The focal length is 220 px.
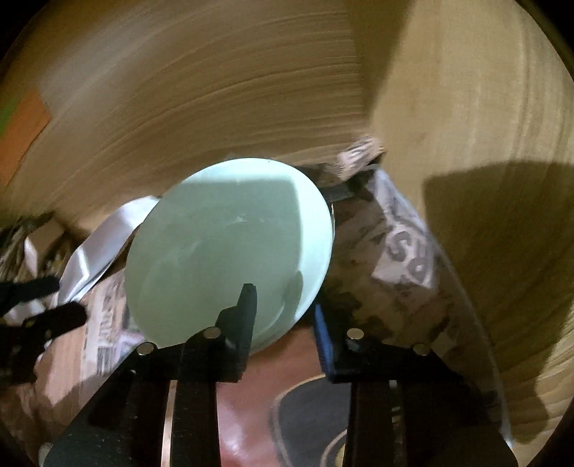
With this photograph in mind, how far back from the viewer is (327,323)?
8.4 cm

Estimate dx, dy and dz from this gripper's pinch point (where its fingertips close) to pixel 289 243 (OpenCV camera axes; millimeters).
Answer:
(6, -33, 32)

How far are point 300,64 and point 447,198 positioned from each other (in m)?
0.154

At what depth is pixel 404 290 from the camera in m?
0.131

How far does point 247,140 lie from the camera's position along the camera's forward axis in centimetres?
19.8

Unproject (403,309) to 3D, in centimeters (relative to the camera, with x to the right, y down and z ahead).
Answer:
(7.9, 4.6, 12.2)

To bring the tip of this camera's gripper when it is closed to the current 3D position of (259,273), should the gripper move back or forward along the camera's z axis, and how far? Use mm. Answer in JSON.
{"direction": "forward", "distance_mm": 30}

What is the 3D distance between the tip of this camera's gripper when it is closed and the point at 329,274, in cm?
4.4

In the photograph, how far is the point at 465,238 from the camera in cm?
9.0

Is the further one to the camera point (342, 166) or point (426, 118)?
point (342, 166)

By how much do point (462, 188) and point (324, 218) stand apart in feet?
0.271

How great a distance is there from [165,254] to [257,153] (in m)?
0.129

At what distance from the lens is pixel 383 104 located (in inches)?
5.38

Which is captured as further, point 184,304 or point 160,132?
point 160,132

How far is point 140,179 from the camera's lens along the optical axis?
211 millimetres

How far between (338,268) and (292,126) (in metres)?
0.135

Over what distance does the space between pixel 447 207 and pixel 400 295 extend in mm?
65

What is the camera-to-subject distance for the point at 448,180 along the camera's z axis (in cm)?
9.4

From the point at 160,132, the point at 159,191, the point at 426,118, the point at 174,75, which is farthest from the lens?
the point at 159,191

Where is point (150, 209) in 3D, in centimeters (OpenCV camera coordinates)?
(-14.5, -3.3, 21.5)

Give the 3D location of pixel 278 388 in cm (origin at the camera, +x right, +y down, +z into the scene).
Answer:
(-0.1, 8.8, 11.0)

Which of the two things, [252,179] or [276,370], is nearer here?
[276,370]

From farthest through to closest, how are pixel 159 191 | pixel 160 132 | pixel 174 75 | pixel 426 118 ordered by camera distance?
pixel 159 191
pixel 160 132
pixel 174 75
pixel 426 118

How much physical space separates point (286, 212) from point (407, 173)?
96 mm

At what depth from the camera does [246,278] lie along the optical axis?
0.522ft

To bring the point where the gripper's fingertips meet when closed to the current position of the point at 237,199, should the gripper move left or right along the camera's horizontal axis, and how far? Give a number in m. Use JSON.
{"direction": "left", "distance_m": 0.035}

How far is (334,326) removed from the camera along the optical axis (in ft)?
0.270
